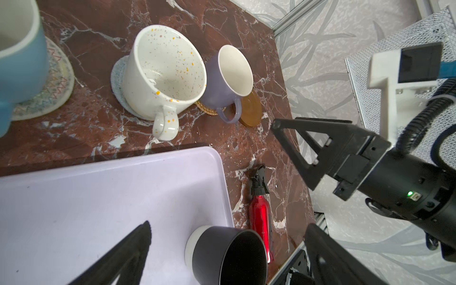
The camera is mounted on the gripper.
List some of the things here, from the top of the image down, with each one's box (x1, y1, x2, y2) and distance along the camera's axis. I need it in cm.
1. white speckled mug: [122, 25, 207, 141], 26.8 cm
2. round patterned coaster: [11, 37, 75, 121], 19.1 cm
3. purple mug: [199, 45, 253, 123], 34.0 cm
4. round patterned coaster: [110, 55, 150, 120], 23.6 cm
5. brown round coaster: [232, 90, 263, 127], 42.6 cm
6. brown round coaster: [195, 101, 226, 116], 34.3 cm
7. white tray: [0, 147, 234, 285], 17.2 cm
8. red bottle: [249, 164, 274, 263], 33.5 cm
9. black cup: [185, 226, 267, 285], 18.7 cm

